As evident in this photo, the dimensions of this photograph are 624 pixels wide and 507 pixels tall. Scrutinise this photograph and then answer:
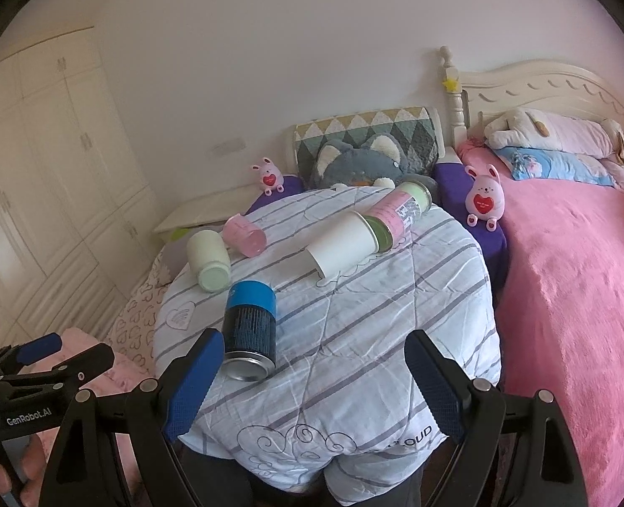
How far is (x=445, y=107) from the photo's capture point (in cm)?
99.4

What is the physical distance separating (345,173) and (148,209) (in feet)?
5.687

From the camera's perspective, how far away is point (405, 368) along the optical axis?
22.6 centimetres

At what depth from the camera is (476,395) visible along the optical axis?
0.061 meters

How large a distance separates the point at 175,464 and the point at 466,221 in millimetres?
724

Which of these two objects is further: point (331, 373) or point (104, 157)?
point (104, 157)

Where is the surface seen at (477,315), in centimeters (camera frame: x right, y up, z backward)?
(19.6, -7.2, -25.5)

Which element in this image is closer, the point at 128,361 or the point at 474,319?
the point at 474,319

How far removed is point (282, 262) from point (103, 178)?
1911mm

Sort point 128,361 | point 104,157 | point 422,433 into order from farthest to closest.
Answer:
point 104,157 > point 128,361 > point 422,433

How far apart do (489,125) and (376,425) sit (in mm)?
1236

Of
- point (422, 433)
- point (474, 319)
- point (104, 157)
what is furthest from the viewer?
point (104, 157)

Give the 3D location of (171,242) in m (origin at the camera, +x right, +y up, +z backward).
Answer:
(-0.820, 0.070, -1.355)

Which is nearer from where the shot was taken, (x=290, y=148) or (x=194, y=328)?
(x=194, y=328)

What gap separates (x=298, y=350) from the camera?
283 millimetres

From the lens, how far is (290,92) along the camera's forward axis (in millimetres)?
1171

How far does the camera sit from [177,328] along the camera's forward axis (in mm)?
365

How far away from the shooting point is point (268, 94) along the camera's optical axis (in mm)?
1208

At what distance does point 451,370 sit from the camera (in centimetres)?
7.6

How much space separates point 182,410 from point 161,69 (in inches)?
77.81

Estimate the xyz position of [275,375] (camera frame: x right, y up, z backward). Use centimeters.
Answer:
(-4.1, -13.4, -26.1)

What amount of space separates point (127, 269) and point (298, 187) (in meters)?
1.518

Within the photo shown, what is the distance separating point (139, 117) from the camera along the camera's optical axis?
1457 millimetres
